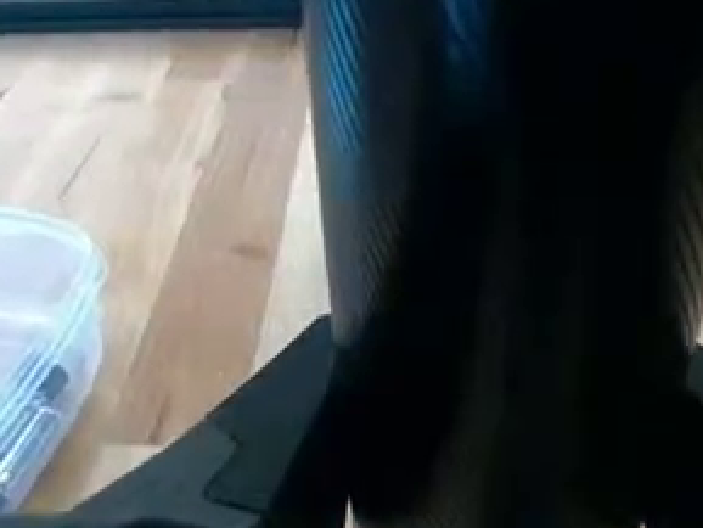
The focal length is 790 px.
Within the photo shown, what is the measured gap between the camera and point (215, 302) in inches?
12.11

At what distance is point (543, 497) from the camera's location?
7.8 centimetres

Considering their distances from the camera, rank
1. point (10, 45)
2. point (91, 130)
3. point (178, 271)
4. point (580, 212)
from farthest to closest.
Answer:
point (10, 45) > point (91, 130) > point (178, 271) > point (580, 212)

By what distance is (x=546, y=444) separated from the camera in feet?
0.244

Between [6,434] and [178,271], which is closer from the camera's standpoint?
[6,434]

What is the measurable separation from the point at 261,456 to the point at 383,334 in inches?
0.62

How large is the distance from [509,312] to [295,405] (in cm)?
2.5

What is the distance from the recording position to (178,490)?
64 mm

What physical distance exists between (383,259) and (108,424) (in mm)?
219

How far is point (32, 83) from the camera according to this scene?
1.516 feet

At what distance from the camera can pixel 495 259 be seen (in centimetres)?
6.4

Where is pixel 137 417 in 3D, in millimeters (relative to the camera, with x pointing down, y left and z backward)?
(50, 70, -268)

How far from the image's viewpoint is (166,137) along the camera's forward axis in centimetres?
40.6

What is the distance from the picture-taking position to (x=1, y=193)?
376 millimetres

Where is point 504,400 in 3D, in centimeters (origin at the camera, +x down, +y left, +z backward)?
(1.2, -1.4, -7.2)

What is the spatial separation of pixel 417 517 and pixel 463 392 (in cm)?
2.0

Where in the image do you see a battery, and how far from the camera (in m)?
(20,441), 0.246 m

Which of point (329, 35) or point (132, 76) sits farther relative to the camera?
point (132, 76)
